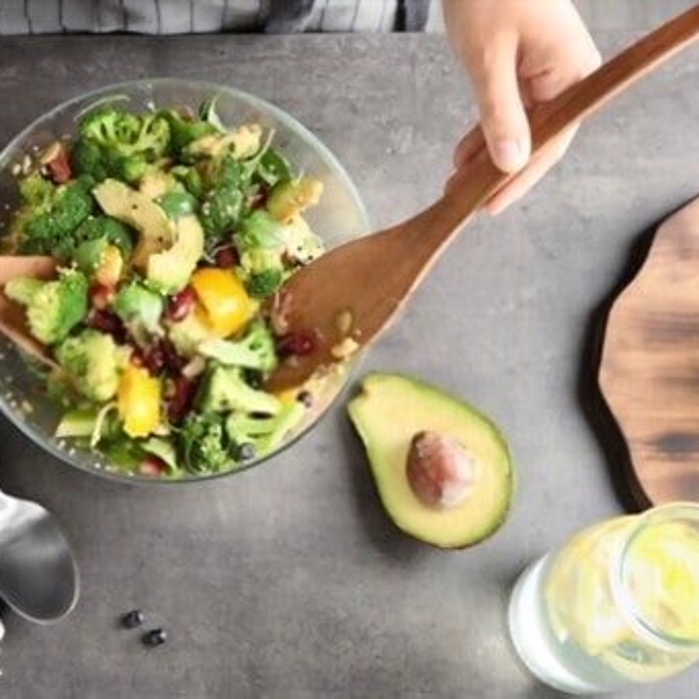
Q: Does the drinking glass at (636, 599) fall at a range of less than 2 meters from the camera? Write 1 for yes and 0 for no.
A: 1
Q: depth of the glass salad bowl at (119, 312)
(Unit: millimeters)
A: 910
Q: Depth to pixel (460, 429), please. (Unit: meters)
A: 1.010
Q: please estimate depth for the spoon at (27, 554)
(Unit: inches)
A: 39.2
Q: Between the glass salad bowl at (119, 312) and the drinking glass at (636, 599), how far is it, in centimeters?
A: 29.8
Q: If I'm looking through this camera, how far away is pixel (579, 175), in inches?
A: 41.5
